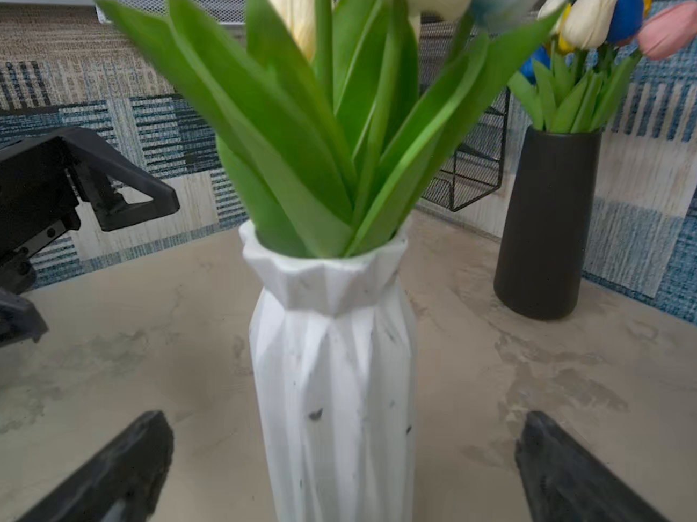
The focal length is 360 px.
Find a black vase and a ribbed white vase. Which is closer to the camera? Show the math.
Black vase: pixel (537, 280), depth ≈ 43.4 cm
Ribbed white vase: pixel (333, 336), depth ≈ 13.3 cm
Compare the depths: 13.3 < 43.4
Closer: ribbed white vase
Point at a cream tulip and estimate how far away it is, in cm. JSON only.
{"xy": [587, 23], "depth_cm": 30.5}
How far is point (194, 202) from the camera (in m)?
0.748
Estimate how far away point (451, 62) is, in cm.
10.4
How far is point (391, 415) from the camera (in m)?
0.153
